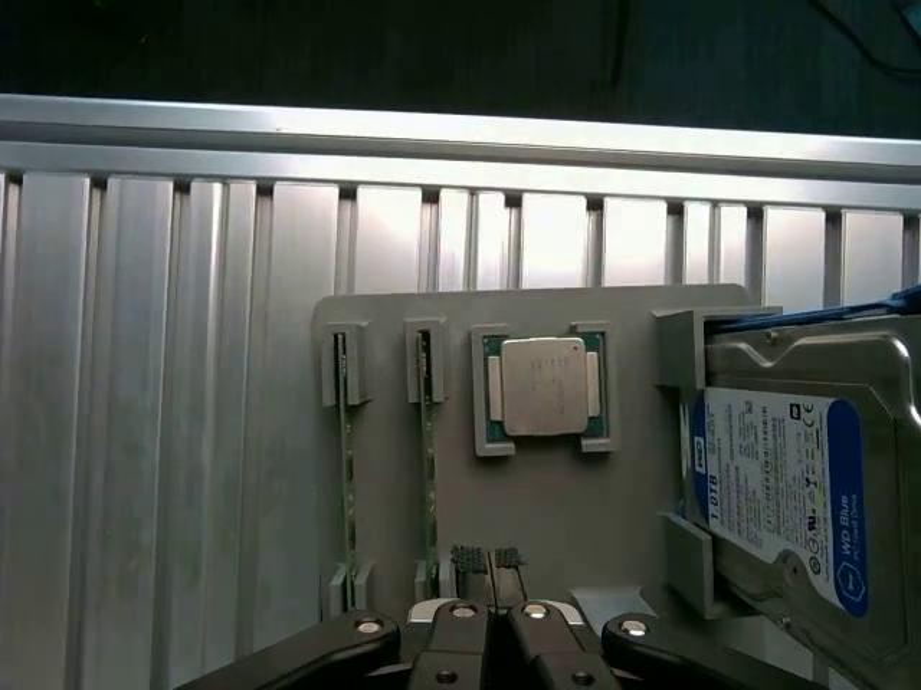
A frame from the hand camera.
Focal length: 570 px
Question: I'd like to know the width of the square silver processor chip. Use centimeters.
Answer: 3.7 cm

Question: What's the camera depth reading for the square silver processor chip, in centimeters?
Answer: 24.9 cm

